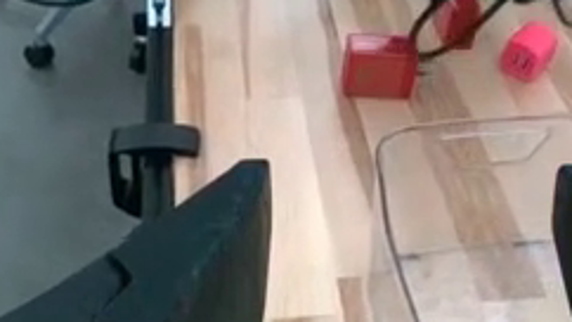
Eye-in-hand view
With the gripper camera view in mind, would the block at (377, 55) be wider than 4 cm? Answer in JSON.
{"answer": true}
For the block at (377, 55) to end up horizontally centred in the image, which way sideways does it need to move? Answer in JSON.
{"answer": "left"}
